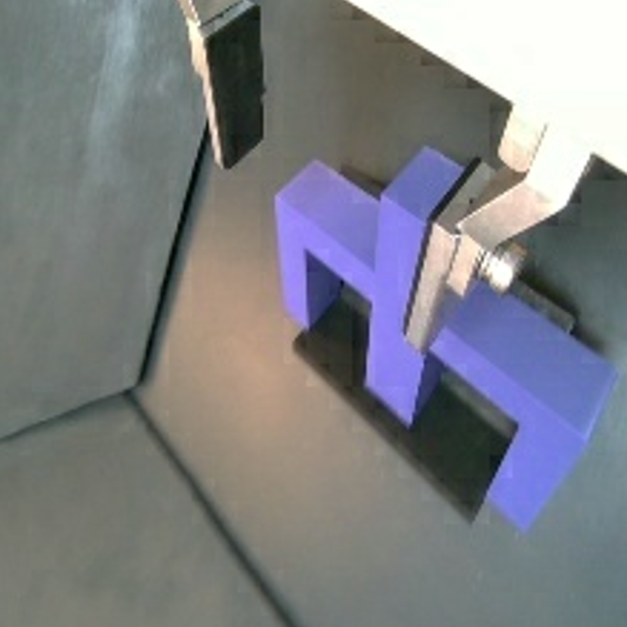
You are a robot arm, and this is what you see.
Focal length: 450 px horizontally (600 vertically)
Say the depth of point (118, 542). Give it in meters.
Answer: 0.348 meters
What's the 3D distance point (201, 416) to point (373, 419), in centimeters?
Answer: 17.6 centimeters
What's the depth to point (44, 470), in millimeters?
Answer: 382 millimeters
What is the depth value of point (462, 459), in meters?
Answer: 0.227 meters
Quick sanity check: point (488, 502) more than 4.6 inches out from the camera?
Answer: yes
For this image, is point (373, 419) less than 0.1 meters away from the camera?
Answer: no
